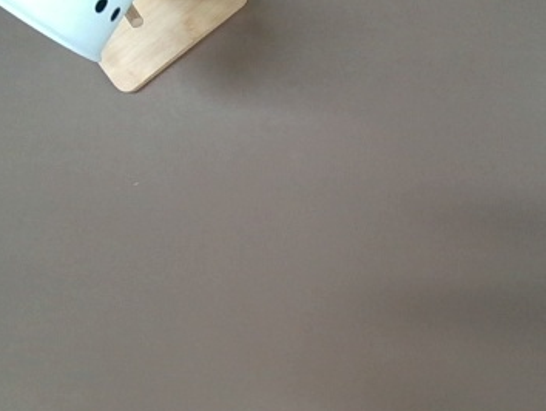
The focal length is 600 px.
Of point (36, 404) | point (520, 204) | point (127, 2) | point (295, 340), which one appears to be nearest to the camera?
point (127, 2)

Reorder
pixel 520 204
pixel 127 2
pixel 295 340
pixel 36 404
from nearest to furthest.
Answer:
1. pixel 127 2
2. pixel 520 204
3. pixel 295 340
4. pixel 36 404

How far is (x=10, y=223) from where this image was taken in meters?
0.654

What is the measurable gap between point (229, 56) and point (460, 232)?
29.1 cm

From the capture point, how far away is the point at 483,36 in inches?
22.48

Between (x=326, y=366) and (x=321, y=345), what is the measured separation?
0.081ft

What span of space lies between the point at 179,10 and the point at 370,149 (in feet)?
0.752

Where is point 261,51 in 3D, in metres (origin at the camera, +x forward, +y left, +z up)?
(0.600, 0.010, 0.150)

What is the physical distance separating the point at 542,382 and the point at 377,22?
40.7 centimetres

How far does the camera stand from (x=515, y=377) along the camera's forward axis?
1.984 feet

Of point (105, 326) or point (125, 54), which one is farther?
point (105, 326)

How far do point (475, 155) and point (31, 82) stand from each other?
0.455 meters

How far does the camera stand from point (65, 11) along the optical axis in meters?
0.338

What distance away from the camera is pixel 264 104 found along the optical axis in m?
0.606

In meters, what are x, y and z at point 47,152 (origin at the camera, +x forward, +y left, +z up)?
(0.640, 0.233, 0.054)

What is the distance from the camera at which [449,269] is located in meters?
0.601

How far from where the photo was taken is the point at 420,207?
0.598 m

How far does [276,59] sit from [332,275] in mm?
224

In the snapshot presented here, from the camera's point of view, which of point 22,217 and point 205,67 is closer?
point 205,67

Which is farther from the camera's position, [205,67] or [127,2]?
[205,67]

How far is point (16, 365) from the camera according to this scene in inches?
26.54

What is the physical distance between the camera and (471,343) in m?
0.607

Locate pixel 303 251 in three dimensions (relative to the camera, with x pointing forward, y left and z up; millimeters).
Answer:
(618, -32, -48)
